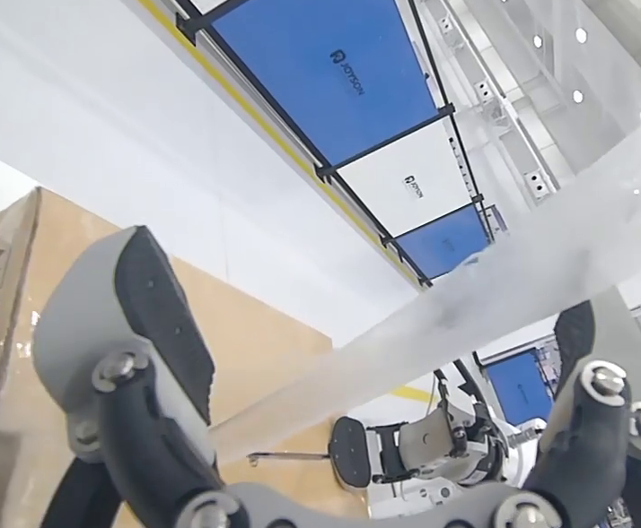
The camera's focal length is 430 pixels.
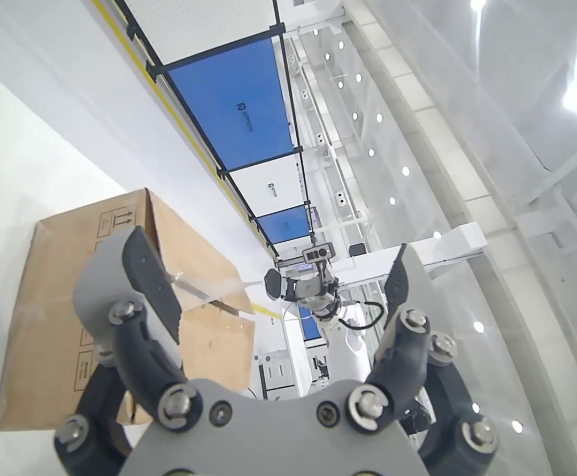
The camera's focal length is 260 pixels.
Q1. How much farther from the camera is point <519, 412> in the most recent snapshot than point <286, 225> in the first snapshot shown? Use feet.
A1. 7.3 feet

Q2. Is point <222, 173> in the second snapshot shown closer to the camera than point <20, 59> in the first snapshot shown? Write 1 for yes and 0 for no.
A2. 0

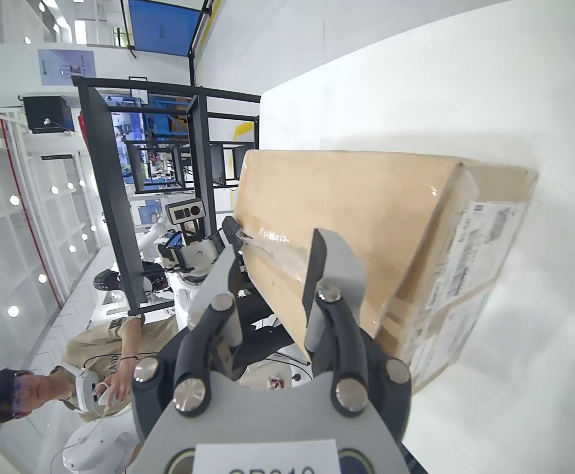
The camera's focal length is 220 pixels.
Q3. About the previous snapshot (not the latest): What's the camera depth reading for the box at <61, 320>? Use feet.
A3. 0.8 feet

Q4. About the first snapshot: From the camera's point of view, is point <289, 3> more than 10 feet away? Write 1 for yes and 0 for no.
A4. 0

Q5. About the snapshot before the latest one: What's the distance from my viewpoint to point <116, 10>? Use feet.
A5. 5.4 feet

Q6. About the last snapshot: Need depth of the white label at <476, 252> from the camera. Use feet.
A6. 0.5 feet

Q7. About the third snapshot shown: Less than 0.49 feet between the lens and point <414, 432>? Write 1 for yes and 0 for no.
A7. 0

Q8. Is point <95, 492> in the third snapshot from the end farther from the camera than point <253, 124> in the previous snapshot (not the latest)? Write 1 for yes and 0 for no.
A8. 0

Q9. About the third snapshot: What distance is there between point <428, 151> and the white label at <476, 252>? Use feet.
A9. 0.5 feet

